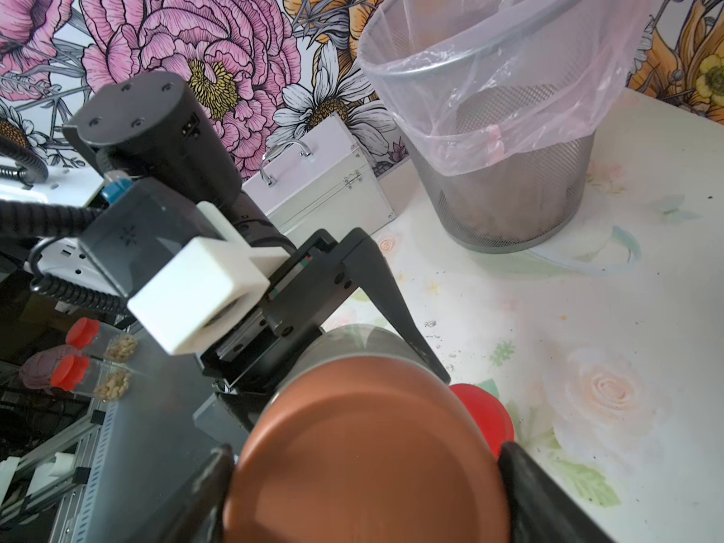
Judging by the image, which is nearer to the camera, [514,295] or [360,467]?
[360,467]

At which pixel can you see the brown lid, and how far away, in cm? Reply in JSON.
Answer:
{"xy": [372, 460], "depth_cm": 7.8}

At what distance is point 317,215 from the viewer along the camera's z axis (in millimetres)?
543

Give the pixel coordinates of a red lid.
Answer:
(480,413)

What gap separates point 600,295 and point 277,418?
43.1 centimetres

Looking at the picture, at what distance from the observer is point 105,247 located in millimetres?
94

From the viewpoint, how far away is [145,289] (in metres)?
0.092

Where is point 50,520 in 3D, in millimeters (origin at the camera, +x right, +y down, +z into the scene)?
(-632, 472, 605)

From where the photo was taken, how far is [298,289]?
0.159 m

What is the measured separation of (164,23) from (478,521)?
686mm

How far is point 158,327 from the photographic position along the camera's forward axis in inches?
3.59

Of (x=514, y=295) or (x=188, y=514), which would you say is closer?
(x=188, y=514)

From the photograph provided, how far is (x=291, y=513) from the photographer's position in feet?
0.257

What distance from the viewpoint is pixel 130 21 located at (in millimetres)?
485

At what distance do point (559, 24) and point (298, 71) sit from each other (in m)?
0.474

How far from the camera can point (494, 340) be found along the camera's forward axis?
1.311 feet

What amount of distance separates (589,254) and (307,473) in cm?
45.7

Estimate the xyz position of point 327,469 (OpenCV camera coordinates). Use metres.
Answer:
(-0.009, 0.049, 0.079)

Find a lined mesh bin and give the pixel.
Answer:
(499, 141)

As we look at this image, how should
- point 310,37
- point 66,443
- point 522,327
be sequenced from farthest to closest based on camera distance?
point 66,443 → point 310,37 → point 522,327
